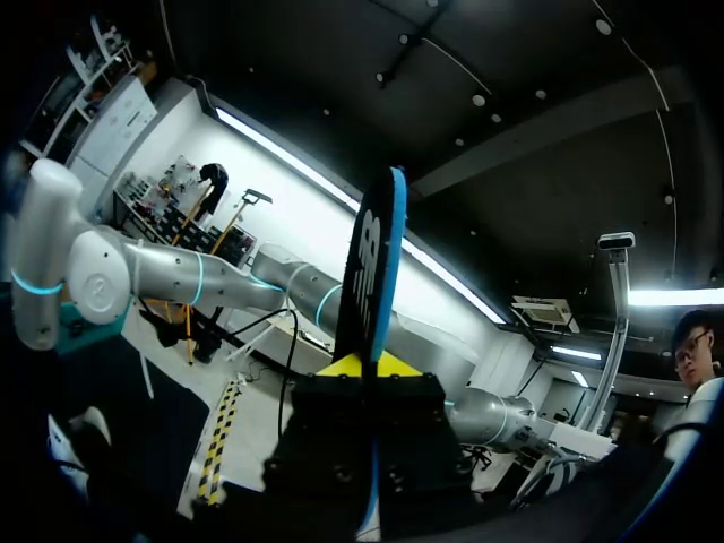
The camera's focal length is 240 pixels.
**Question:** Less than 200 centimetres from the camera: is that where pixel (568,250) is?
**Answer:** no

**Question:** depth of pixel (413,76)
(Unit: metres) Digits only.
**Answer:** 1.701

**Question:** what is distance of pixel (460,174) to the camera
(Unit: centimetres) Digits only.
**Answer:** 226.5

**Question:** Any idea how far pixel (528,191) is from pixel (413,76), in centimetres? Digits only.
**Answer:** 179.5

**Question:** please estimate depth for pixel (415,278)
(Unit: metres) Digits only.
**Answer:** 3.689

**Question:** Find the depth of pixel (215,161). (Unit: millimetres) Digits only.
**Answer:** 2730

